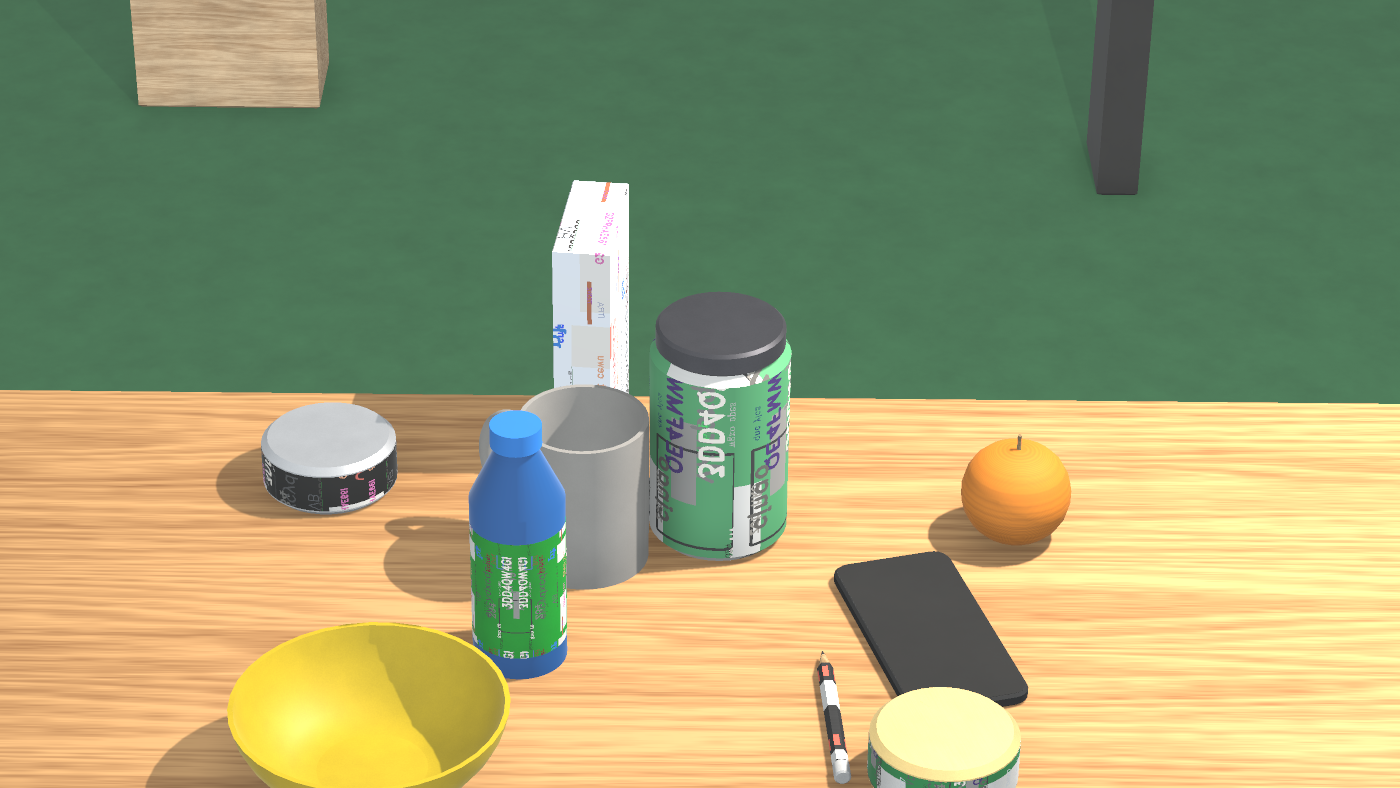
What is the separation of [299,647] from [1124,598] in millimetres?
504

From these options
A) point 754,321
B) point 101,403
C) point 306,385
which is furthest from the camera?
point 306,385

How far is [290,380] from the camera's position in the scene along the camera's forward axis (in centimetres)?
411.7

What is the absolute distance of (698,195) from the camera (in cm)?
451.5

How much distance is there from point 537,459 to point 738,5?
3071 mm

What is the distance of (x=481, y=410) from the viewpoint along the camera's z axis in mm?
2298

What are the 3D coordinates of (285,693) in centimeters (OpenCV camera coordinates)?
(-23.6, 17.1, 199.0)

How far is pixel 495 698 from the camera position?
1.97 metres

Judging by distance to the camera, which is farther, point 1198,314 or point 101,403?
point 1198,314

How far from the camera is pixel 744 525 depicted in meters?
2.13

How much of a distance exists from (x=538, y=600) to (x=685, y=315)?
0.21 meters

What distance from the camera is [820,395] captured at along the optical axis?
13.453 ft

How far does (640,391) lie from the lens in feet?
13.46

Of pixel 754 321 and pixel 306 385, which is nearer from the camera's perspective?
pixel 754 321

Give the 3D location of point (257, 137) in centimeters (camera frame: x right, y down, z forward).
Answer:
(-58.8, -34.1, 464.0)

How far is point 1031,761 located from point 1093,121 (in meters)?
2.66

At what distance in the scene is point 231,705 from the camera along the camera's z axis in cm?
194.1

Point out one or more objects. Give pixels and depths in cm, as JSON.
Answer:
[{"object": "bowl", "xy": [369, 709], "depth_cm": 200.5}, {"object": "can", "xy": [943, 742], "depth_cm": 194.2}]
